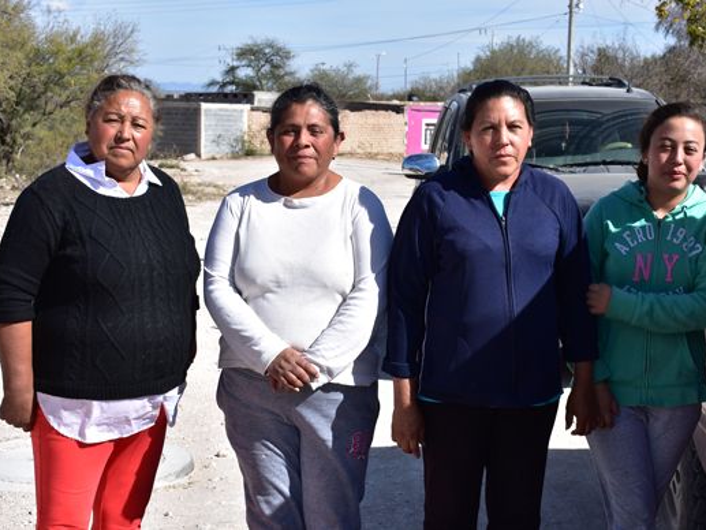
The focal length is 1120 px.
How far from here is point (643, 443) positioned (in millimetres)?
3467

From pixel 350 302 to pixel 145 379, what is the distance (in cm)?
67

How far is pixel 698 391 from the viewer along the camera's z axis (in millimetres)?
3436

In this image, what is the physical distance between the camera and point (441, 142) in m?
9.07

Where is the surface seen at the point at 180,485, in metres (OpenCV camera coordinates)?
(-0.86, 1.10, 5.60)

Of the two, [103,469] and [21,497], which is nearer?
[103,469]

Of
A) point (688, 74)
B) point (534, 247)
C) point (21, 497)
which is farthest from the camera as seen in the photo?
point (688, 74)

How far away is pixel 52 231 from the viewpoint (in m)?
3.28

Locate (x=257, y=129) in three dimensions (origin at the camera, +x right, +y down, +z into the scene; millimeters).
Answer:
(-4253, -6048, 50033)

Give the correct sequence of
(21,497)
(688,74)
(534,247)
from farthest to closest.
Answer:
(688,74), (21,497), (534,247)

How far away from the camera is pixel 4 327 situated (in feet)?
10.7

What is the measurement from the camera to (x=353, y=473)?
3.57 metres

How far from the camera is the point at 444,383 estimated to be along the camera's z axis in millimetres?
3366

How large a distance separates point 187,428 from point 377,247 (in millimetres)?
3421

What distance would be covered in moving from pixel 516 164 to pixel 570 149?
15.9ft

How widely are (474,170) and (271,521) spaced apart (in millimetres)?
1282

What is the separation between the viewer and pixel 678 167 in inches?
136

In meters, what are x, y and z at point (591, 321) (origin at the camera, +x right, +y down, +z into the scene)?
(0.73, 0.17, 3.43)

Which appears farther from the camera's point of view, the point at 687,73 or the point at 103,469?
the point at 687,73

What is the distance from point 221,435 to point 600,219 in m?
3.47

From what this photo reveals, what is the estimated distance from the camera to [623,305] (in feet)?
11.0

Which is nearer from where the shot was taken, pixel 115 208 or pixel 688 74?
pixel 115 208

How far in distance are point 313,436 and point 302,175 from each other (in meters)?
0.82
